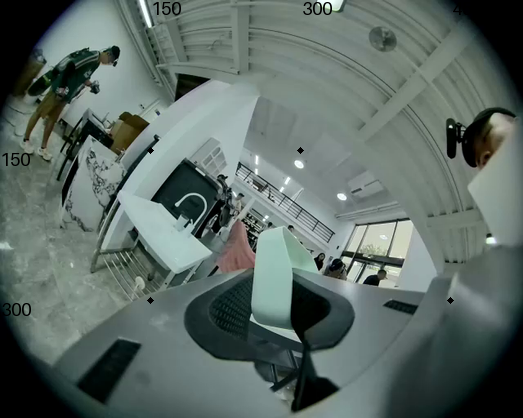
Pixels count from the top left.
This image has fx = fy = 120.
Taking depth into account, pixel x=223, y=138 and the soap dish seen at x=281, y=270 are 3.53 metres apart.
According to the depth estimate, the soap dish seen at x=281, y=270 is 0.09 metres from the camera.
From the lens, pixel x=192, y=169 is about 1.24 metres away.
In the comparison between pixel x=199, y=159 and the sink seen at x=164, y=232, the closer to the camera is the sink seen at x=164, y=232.
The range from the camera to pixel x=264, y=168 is 7.92 metres.
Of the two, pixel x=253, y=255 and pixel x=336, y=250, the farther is pixel x=336, y=250.
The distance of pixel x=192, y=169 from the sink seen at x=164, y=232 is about 0.81 metres.
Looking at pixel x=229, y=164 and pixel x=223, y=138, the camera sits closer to pixel x=223, y=138.
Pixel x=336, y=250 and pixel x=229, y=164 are 7.66 metres apart.
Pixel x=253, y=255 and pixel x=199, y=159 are 2.29 metres apart.
